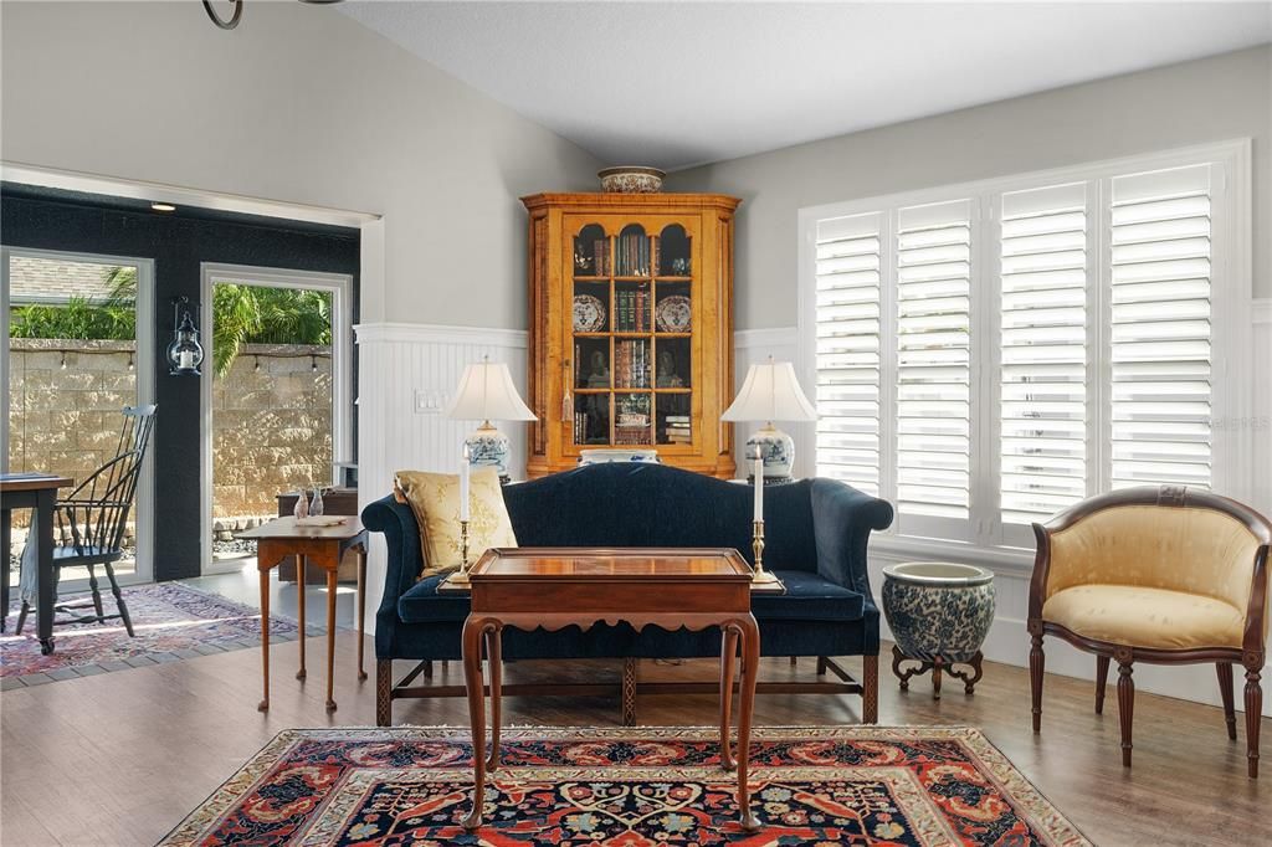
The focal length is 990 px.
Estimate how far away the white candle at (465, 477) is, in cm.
319.3
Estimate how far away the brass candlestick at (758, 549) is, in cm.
324.3
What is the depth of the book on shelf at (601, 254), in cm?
533.6
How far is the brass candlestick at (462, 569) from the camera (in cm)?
326.4
